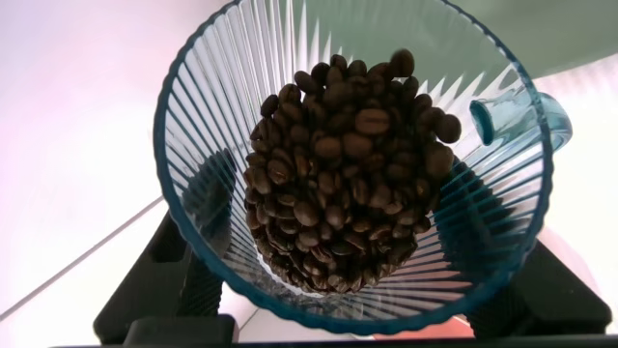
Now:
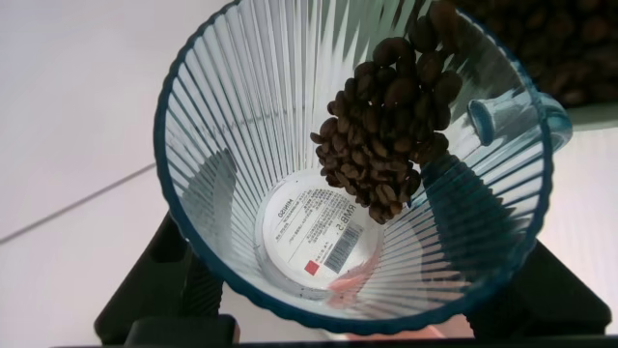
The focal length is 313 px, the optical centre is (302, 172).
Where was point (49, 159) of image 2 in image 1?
[50, 220]
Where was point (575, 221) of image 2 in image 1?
[614, 170]
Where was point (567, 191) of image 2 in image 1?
[594, 138]
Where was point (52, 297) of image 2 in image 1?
out of view
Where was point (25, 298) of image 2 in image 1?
out of view
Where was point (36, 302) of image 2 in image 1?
out of view
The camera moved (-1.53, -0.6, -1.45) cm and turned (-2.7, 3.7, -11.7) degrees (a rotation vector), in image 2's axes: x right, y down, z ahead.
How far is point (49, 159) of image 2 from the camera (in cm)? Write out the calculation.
Match in image 1: (50, 220)
Lens distortion: small
Corrected for the turn = (50, 220) rotated by (2.7, -3.7, 11.7) degrees = (12, 150)
Disparity in x = 12 - 49 = -37 px
Pixels from centre = 12 - 302 = -290 px
Depth = (focal length · move right - pixels from centre · move ahead) / disparity = (313 · (-1.53) - (-290) · (-1.45)) / (-37) = (-478.89 - 420.5) / (-37) = -899.39 / (-37) = 24.3 cm
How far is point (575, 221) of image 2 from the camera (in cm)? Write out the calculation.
Match in image 1: (614, 170)
Lens distortion: small
Corrected for the turn = (614, 170) rotated by (2.7, -3.7, 11.7) degrees = (571, 213)
Disparity in y = 213 - 221 = -8 px, too small to triangulate
Depth ≈ 17.0 cm
